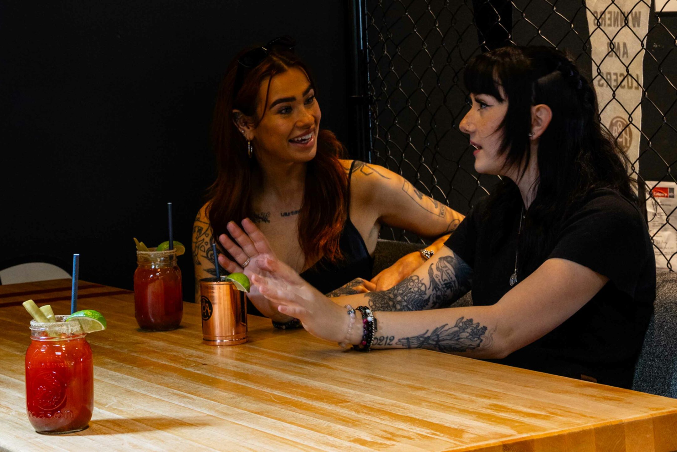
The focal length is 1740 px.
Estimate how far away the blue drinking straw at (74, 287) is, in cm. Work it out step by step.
Edge pixels: (76, 253), (73, 314)
Actual span: about 8.3 cm
Apparent span = sqrt((76 - 73)^2 + (314 - 253)^2) = 61 px
Depth = focal length * actual span / apparent span = 1740 * 8.3 / 61 = 236.8 cm
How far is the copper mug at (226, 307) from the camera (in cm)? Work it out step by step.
Edge pixels: (223, 280), (223, 345)
Actual span: about 10.0 cm
Apparent span = 345 - 280 = 65 px
Depth = focal length * actual span / apparent span = 1740 * 10.0 / 65 = 267.7 cm
